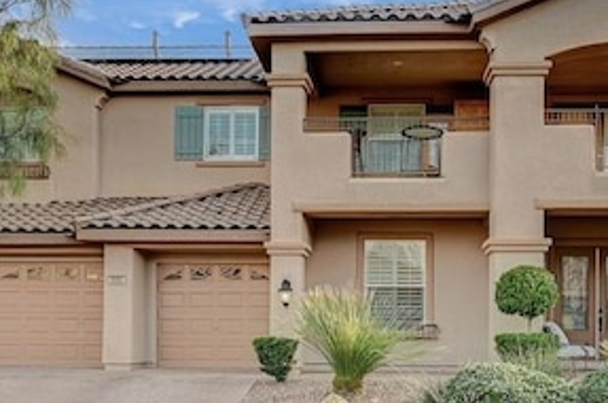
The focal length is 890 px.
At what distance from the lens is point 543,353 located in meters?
12.4

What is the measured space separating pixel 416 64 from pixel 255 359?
22.2ft

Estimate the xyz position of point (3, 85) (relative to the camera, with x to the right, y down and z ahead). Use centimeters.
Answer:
(-522, -200, 1586)

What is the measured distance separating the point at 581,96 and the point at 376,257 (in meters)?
5.69

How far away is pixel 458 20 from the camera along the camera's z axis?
1649 centimetres

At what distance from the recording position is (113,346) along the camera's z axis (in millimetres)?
17451

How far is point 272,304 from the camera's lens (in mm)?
16699

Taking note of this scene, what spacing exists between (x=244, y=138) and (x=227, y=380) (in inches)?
234

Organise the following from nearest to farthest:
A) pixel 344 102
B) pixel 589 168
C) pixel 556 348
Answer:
pixel 556 348, pixel 589 168, pixel 344 102

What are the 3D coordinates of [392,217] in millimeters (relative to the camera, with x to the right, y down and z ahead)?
(1799, 326, 17772)

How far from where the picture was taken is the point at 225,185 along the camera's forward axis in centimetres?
1963

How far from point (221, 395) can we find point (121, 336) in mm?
3761

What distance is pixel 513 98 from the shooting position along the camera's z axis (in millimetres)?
16192

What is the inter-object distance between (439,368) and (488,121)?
5.01 meters

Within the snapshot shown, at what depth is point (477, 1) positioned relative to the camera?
17.7 m

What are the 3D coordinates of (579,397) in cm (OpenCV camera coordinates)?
(340, 242, 1068)

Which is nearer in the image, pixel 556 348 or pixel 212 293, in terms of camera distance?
pixel 556 348

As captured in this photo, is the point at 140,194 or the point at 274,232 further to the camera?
the point at 140,194

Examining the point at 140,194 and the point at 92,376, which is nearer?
the point at 92,376

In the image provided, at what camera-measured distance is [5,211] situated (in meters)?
19.2

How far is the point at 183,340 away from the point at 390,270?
4.51 m

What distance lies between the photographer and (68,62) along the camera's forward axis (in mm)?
19225

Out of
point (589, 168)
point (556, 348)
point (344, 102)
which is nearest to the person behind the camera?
point (556, 348)
